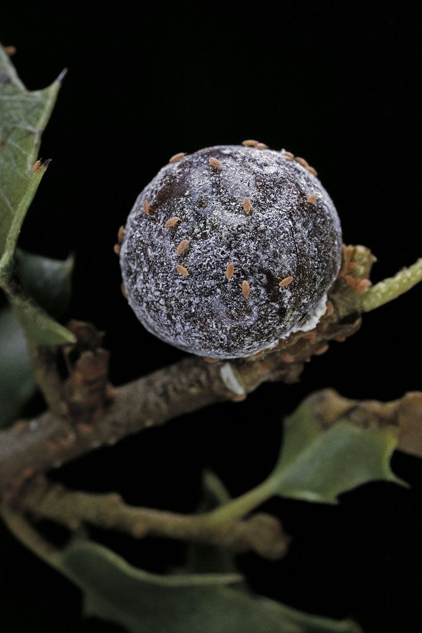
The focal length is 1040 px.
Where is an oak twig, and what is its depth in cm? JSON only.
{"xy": [151, 521], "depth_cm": 3.8}
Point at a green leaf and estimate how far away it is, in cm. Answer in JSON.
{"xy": [330, 457], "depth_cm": 3.5}
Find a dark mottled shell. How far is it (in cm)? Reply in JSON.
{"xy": [234, 242], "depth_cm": 2.8}
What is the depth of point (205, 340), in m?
0.029
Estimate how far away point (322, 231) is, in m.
0.029
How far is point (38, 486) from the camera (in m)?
0.039
